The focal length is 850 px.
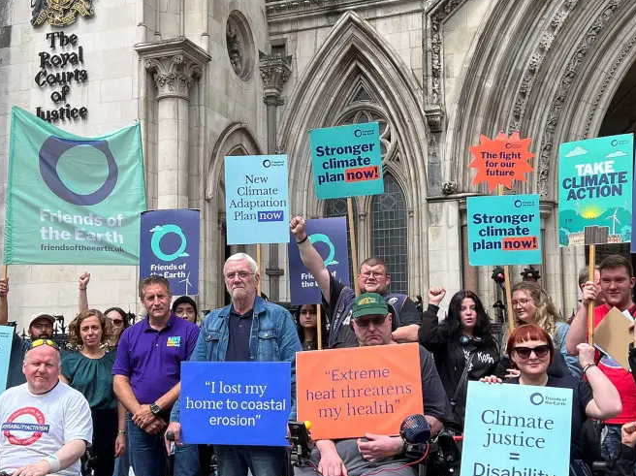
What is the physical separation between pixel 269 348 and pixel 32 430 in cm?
154

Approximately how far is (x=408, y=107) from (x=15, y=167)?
29.4 feet

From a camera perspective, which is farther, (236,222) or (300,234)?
(236,222)

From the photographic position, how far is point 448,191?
14.0 m

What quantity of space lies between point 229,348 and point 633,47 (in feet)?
35.7

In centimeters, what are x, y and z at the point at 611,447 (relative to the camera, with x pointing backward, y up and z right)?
(-551, -136, 190)

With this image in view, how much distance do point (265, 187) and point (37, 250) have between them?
7.26ft

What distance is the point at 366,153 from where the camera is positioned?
8.40m

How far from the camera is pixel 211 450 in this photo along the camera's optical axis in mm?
6613

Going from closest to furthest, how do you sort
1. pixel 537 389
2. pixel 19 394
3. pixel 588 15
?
pixel 537 389 < pixel 19 394 < pixel 588 15

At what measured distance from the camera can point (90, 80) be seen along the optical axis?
14.3 m

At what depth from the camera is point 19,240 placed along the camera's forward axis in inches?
302

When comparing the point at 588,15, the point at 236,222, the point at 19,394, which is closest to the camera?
the point at 19,394

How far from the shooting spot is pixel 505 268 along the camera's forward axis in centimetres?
826

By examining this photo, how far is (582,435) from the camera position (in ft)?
14.2

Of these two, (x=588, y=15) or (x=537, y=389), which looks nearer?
(x=537, y=389)

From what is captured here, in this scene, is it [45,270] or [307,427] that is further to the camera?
[45,270]

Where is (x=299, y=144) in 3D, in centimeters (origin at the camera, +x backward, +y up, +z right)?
(-1638, 179, -37)

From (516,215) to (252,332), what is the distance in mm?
3903

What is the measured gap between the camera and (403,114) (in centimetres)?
1552

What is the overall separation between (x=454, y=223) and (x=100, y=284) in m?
5.91

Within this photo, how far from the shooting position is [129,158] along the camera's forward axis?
829 centimetres

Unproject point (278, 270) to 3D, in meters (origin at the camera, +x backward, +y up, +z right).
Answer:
(-15.17, -0.59, -0.71)
